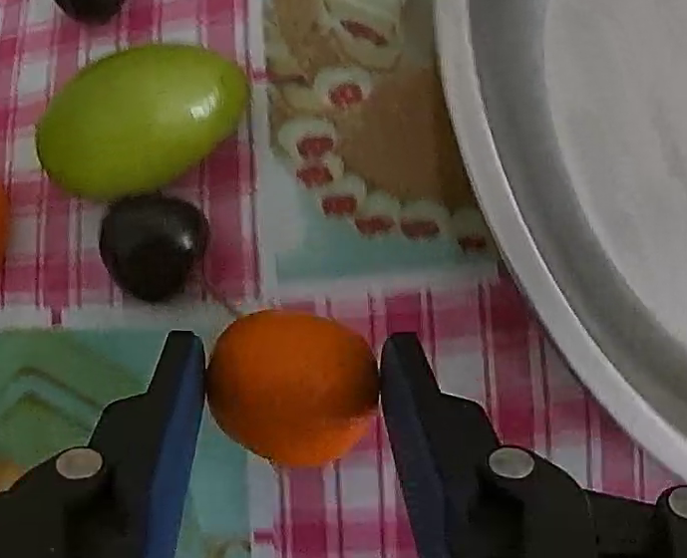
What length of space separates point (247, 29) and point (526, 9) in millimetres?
80

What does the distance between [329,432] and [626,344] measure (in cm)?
7.2

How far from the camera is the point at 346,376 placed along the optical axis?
0.110m

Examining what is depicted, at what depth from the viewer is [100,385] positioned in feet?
0.523

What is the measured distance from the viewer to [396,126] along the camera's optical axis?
15.7 centimetres

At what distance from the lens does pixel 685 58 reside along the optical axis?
148 mm

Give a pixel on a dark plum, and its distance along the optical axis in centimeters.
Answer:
(154, 245), 14.2 centimeters

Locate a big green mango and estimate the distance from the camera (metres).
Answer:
(143, 119), 0.135 metres

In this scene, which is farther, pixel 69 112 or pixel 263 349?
pixel 69 112

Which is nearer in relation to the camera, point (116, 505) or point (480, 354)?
point (116, 505)

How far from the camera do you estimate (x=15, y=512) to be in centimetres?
6.3

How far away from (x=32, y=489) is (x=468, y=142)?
10.0 centimetres

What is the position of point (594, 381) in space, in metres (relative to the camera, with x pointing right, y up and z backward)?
(0.050, -0.021, -0.113)

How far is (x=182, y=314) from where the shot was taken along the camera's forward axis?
0.159 metres

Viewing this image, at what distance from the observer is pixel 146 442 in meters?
0.082

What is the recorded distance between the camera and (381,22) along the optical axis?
0.160 m

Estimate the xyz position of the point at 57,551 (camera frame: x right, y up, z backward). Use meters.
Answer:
(-0.031, -0.032, -0.059)

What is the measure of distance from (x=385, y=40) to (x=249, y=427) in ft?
0.360

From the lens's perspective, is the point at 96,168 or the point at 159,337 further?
the point at 159,337
